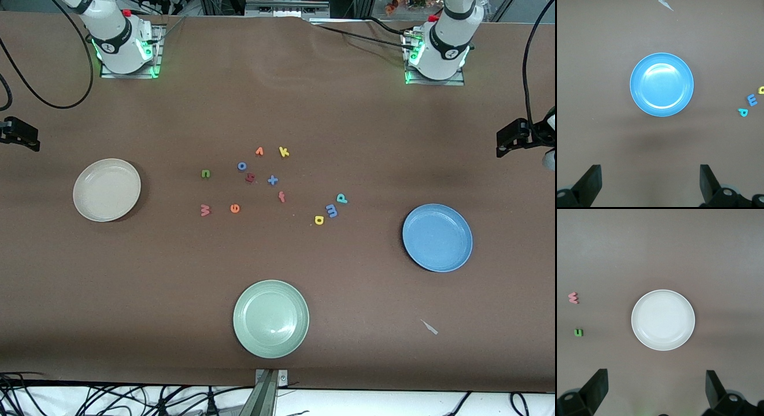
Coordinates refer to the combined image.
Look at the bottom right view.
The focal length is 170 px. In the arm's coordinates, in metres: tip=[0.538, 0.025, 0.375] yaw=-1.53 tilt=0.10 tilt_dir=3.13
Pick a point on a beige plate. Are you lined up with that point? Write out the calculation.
Beige plate: pixel (663, 319)
Spot straight below the gripper: (665, 306)
Gap right in the picture ≈ -0.009 m
Gap up in the picture ≈ -0.042 m
Picture right, in the arm's axes = (cos(yaw), sin(yaw)) = (cos(-1.53), sin(-1.53)) = (0.041, -0.999)
Picture up, in the arm's axes = (-sin(yaw), cos(yaw)) = (0.999, 0.041)
Move = gap right × picture right + gap up × picture up = -0.009 × (0.041, -0.999) + (-0.042) × (0.999, 0.041) = (-0.042, 0.007) m
Goal = tip + move = (0.538, 0.025) + (-0.042, 0.007) = (0.496, 0.032) m
Distance to move = √((-0.042)² + 0.007²) = 0.043 m
Lined up (within 0.02 m)? 0.043 ≥ 0.02, so no
